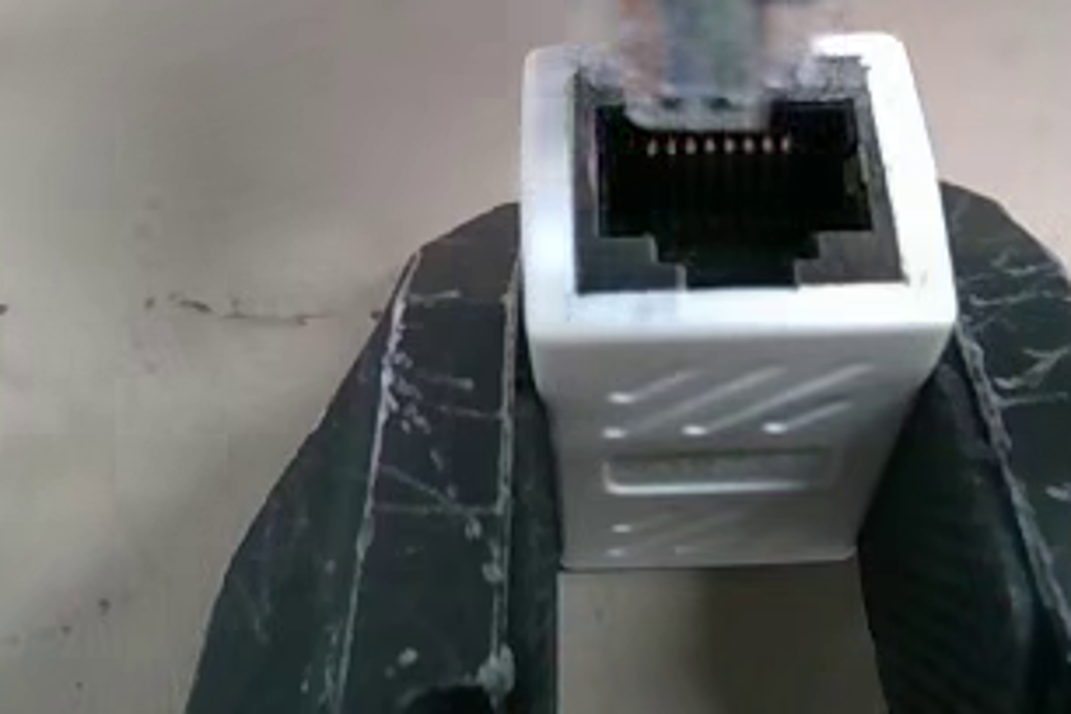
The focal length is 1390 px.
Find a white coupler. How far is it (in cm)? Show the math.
Location: (736, 306)
Endpoints: (519, 314), (953, 293)
Span in pixels = sqrt((953 - 519)^2 + (314 - 293)^2) = 435 px
Actual span: about 2.2 cm
Distance = focal length * actual span / span in pixels = 1390 * 2.2 / 435 = 7.0 cm
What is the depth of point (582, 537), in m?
0.09
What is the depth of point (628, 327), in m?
0.07
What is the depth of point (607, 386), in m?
0.07
